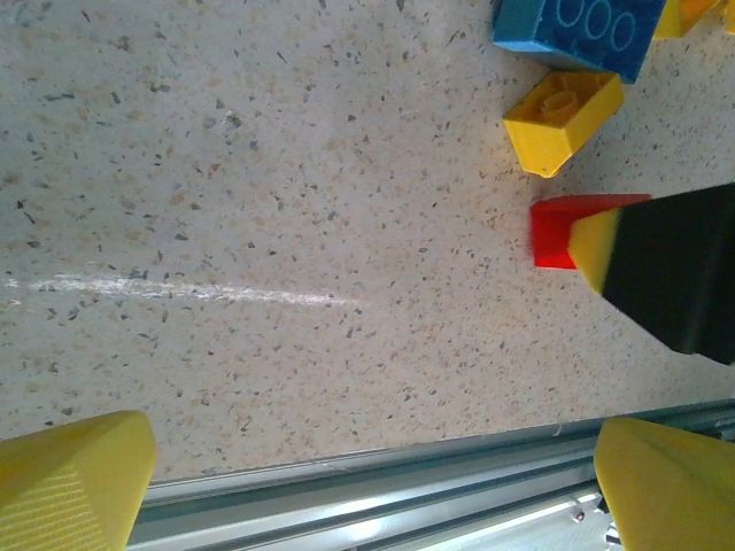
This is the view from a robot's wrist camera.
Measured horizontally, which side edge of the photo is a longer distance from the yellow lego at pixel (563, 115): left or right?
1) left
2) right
1
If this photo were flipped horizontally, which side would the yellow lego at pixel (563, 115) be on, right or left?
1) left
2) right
1
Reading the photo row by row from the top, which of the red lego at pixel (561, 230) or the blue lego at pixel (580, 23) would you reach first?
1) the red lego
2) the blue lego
2
